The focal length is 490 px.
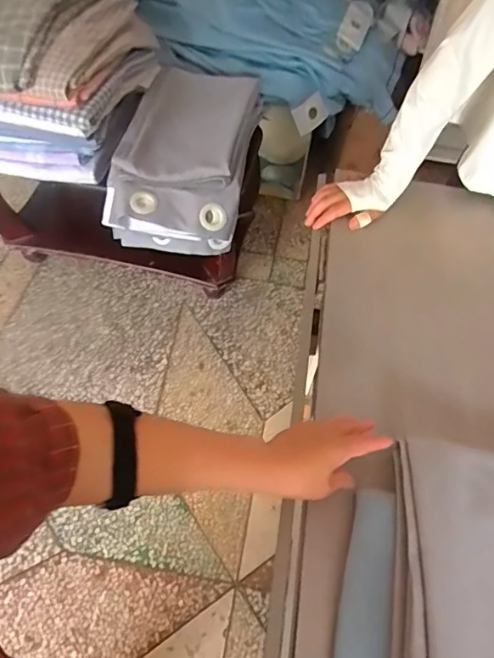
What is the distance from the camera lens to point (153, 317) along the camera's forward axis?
5.780 ft

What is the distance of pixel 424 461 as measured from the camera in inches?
22.61

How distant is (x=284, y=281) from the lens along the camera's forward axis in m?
1.940

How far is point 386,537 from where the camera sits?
1.791ft

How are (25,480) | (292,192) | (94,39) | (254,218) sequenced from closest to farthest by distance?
(25,480) < (94,39) < (254,218) < (292,192)

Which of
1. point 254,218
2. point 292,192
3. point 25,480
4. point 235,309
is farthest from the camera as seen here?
point 292,192

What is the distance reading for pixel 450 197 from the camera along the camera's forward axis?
963 millimetres

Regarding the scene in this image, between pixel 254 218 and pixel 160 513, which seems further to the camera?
pixel 254 218

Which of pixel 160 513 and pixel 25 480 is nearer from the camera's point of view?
pixel 25 480

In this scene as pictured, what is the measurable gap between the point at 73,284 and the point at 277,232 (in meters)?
0.849

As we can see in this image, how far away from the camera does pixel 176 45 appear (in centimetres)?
177.6

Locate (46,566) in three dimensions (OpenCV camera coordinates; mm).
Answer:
(-519, 615, 1259)

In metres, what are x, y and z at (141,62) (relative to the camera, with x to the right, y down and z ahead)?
(-0.304, -0.767, 1.401)

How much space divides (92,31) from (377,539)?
1376 mm

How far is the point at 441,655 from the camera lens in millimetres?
468

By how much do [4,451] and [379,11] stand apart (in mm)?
2341

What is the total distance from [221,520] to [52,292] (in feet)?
3.454

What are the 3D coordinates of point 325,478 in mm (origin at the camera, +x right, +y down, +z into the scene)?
(82, 157, 510)

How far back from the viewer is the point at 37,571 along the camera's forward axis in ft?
4.106

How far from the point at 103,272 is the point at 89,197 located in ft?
1.285

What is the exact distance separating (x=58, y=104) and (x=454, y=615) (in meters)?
1.242

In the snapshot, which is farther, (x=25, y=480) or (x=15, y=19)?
(x=15, y=19)

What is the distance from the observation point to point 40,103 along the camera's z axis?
46.51 inches
